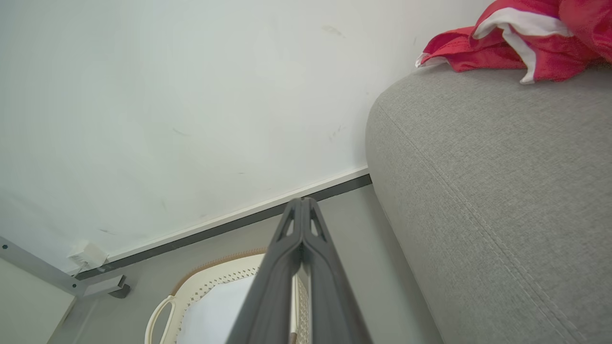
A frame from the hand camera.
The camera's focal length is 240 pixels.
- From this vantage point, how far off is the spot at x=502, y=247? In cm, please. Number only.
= 17.2
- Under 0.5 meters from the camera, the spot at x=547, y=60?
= yes
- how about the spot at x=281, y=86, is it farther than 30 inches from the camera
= no
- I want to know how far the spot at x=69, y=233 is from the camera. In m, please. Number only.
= 0.785
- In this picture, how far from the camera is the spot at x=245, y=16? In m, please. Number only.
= 0.445
